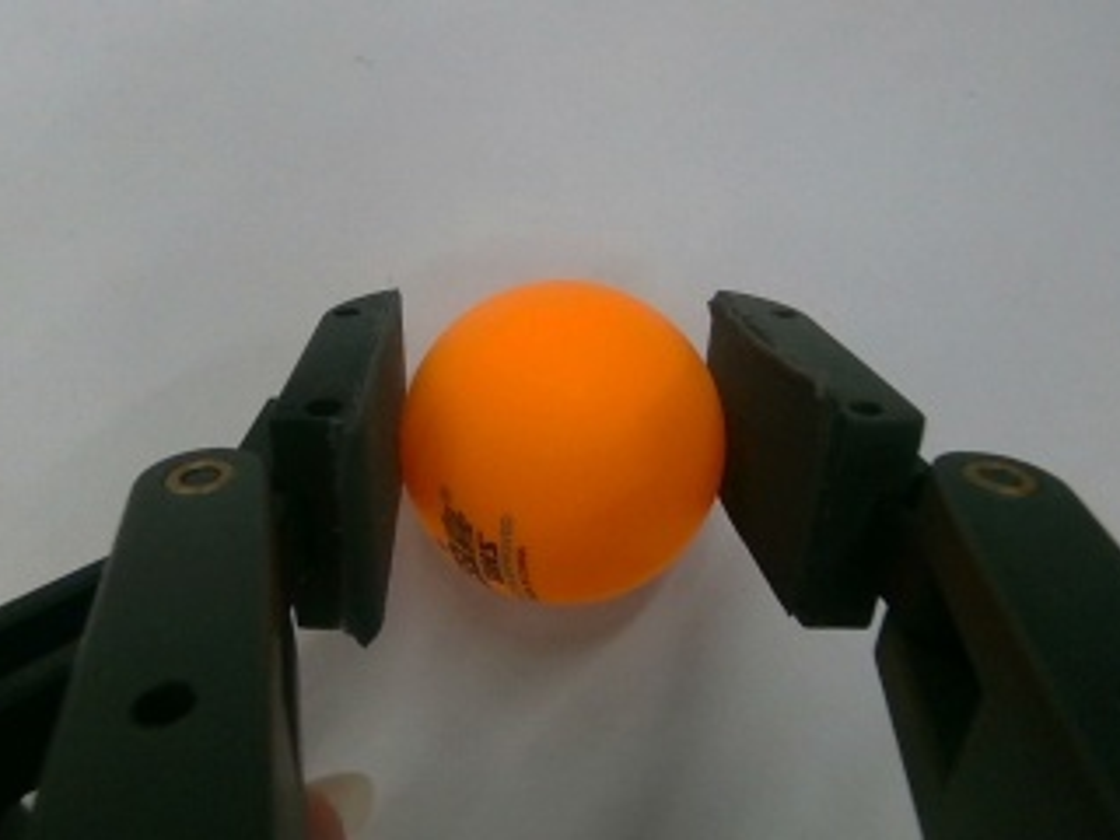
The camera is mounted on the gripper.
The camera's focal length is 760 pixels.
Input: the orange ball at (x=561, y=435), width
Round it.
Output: Something like 4 centimeters.
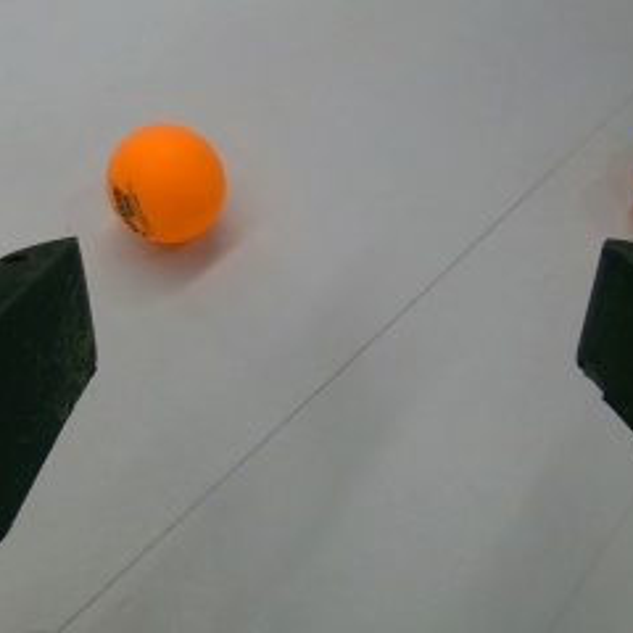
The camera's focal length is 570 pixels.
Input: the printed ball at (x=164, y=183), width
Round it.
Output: Something like 4 centimeters.
